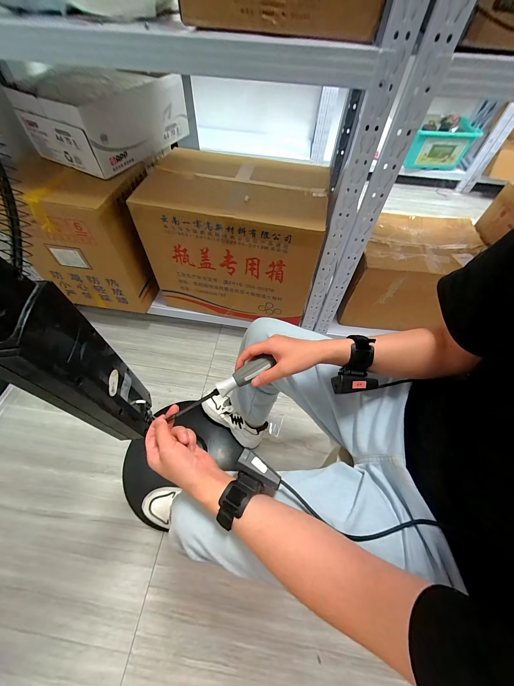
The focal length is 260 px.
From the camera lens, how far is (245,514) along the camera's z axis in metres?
0.32

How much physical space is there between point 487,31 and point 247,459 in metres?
0.74

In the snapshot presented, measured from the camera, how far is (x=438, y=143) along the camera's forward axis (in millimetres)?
1732

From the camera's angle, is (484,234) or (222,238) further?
(484,234)

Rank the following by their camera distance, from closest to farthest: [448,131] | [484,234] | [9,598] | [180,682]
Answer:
1. [180,682]
2. [9,598]
3. [484,234]
4. [448,131]

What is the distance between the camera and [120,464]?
913mm

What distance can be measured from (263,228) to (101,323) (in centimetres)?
101.2

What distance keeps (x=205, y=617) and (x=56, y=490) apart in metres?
0.61

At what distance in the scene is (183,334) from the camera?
1248mm

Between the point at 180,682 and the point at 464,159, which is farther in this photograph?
the point at 464,159

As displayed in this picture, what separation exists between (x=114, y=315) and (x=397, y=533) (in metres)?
1.39

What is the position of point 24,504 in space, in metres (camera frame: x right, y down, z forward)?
(-0.766, 0.531, 0.843)

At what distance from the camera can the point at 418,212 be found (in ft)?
6.48

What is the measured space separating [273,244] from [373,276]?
0.37 metres

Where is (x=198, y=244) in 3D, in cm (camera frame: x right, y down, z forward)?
(-19.2, -32.3, 84.4)

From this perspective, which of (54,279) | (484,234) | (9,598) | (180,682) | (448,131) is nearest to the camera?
(180,682)

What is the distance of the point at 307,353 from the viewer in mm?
394

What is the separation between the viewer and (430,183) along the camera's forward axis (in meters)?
2.01

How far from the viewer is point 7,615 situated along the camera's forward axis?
0.69m

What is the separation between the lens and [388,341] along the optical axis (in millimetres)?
415

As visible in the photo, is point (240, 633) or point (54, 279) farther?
point (54, 279)

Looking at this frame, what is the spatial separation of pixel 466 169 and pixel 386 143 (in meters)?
2.08

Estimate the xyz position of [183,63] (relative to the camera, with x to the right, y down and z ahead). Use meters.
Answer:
(-0.147, -0.559, 0.513)
